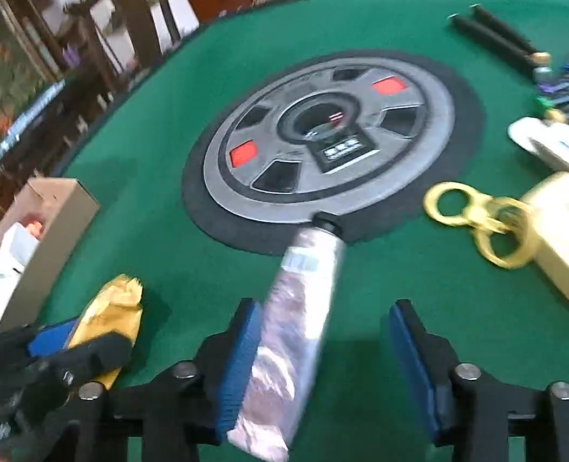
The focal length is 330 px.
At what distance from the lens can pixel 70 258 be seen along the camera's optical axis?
10.44 inches

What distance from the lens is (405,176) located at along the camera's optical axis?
17.4 centimetres

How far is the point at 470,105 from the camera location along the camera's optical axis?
0.190 metres

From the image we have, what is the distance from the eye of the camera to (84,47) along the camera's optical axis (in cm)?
254.9

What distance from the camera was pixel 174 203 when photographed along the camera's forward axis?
245mm

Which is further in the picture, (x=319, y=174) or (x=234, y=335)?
(x=319, y=174)

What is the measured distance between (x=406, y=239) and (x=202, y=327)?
0.373 feet

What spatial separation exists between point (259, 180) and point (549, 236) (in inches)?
6.77

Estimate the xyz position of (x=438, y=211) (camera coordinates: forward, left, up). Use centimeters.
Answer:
(15.4, -7.7, 0.9)

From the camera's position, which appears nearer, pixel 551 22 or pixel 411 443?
pixel 411 443

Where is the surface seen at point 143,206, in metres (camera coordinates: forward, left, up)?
(0.262, 0.119, 0.020)

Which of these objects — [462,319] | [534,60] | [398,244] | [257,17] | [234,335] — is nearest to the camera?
[234,335]

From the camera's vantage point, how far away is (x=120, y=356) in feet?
0.474

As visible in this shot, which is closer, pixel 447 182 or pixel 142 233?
pixel 447 182

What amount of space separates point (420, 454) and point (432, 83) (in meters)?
0.239

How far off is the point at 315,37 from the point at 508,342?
0.379 metres

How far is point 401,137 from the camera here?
194 mm

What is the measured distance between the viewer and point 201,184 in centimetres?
24.3

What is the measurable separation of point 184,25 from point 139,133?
2587mm

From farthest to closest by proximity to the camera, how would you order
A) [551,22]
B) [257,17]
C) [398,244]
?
1. [257,17]
2. [551,22]
3. [398,244]

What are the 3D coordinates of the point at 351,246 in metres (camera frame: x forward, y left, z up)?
(0.163, -0.033, -0.008)

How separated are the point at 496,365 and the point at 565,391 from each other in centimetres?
5.0

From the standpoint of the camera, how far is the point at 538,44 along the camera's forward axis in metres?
0.207
